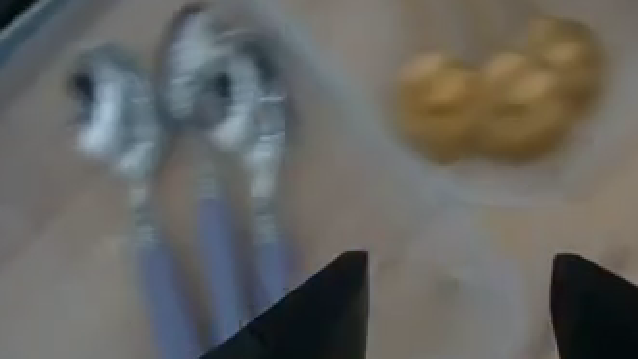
Which way should the gripper drift, left or right, to bump into the lilac handle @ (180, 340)?
Answer:
left
Are both of these false from the camera's view: 'the lilac handle is right of the gripper' and 'the gripper is left of the lilac handle'?
Answer:
yes
